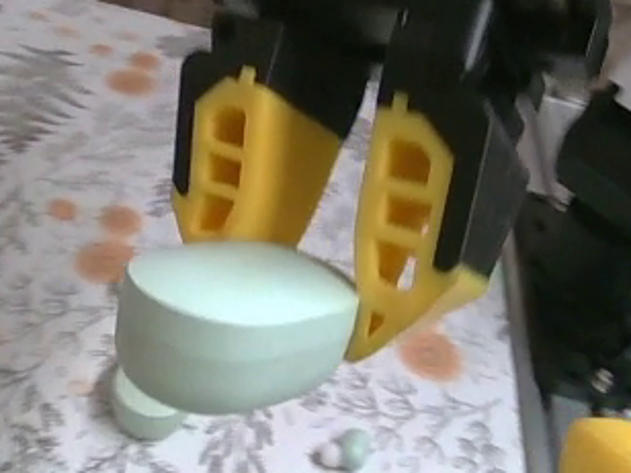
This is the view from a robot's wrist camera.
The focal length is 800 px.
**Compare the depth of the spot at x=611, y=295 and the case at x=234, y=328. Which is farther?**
spot at x=611, y=295

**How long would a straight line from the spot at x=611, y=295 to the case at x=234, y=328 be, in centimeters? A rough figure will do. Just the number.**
43

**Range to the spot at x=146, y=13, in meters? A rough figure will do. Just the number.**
0.81

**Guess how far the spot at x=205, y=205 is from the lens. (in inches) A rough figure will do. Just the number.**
8

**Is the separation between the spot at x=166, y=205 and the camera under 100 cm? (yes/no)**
yes

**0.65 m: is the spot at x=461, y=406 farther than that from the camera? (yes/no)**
no

